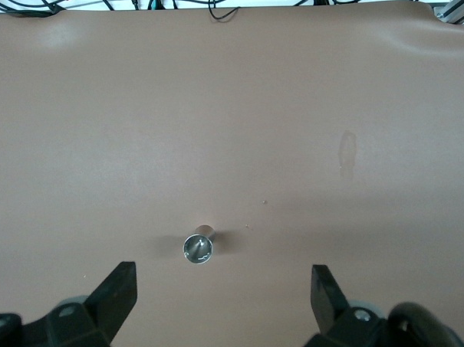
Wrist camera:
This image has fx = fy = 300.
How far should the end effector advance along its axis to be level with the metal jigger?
About 33.2 cm.
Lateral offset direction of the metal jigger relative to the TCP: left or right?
left
